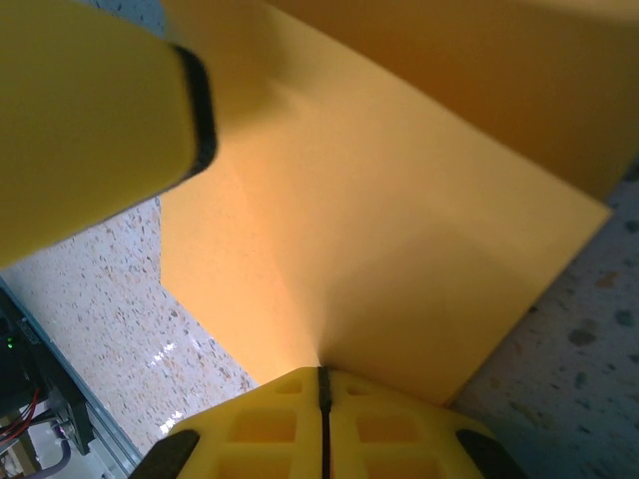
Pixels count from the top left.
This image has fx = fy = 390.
Operator: Where along the depth axis is the point at x=103, y=227, counting from the camera? Measure in cm.
Robot: 15.9
Operator: Need depth of the point at x=363, y=182 from the camera. Measure in cm.
Robot: 6.9
Operator: what is distance of the point at x=70, y=233 to the camera
Measure in cm.
Robot: 3.8
Operator: Camera distance of the point at x=243, y=124? Measure in cm.
Robot: 8.5
Operator: Ranking the point at x=199, y=341 and the point at x=288, y=34 by distance from the camera, which comes out farther?
Robot: point at x=199, y=341
